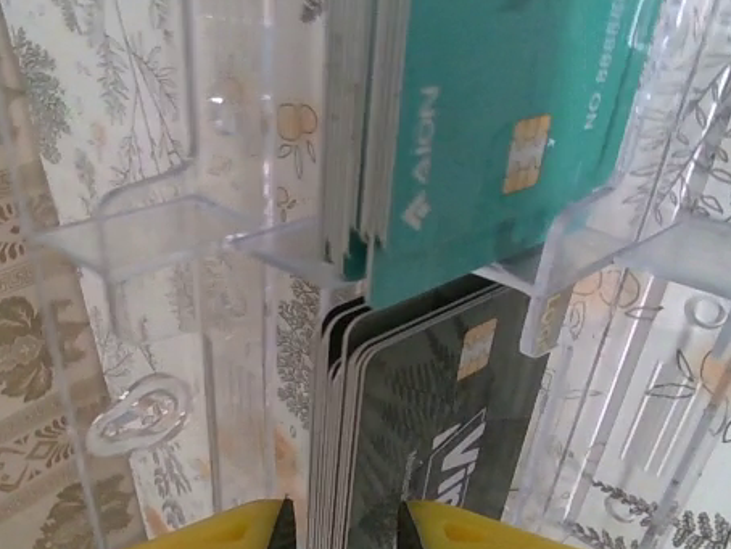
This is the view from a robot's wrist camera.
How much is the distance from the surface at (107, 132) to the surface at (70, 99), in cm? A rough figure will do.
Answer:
3
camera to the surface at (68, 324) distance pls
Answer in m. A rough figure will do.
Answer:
0.38
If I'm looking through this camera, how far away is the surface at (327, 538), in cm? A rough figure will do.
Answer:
11
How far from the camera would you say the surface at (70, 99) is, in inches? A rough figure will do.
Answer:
11
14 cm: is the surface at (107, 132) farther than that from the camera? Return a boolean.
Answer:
True
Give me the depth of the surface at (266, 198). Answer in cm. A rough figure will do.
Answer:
21
